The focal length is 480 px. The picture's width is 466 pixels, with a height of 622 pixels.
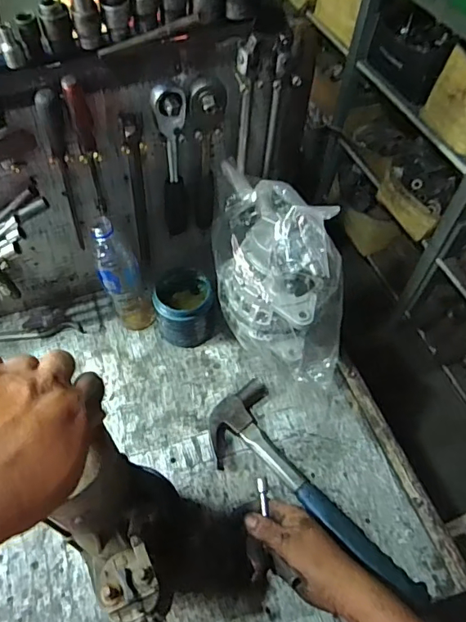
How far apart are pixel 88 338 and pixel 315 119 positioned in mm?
1517

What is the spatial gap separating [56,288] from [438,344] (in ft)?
4.358

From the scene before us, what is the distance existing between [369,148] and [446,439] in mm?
1022

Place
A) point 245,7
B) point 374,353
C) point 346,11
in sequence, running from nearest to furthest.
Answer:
point 245,7 → point 346,11 → point 374,353

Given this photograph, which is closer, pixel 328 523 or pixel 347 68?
pixel 328 523

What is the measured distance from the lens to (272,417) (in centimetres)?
72.0

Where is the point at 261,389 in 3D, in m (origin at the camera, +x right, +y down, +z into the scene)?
(0.039, 0.115, 0.713)

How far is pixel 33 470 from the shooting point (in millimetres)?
273

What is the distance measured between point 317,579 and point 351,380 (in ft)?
1.016

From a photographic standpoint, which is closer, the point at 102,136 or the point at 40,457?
the point at 40,457

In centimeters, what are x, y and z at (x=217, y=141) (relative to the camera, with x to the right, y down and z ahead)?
(-2.4, -23.6, 67.2)

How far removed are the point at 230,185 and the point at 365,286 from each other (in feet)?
4.242

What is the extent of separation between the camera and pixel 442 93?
4.364 feet

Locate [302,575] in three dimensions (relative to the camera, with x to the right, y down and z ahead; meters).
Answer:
(0.071, 0.277, 0.517)

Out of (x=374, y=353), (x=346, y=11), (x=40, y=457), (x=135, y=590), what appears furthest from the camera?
(x=374, y=353)

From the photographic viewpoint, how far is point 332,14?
164.6 centimetres

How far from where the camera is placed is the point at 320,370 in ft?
2.388

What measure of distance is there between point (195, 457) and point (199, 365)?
14.6 cm

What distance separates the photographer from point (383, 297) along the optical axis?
5.985 feet

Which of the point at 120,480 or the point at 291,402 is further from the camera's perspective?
the point at 291,402

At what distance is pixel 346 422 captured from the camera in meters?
0.718

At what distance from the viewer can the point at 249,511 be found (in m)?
0.593

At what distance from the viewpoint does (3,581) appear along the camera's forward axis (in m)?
0.587
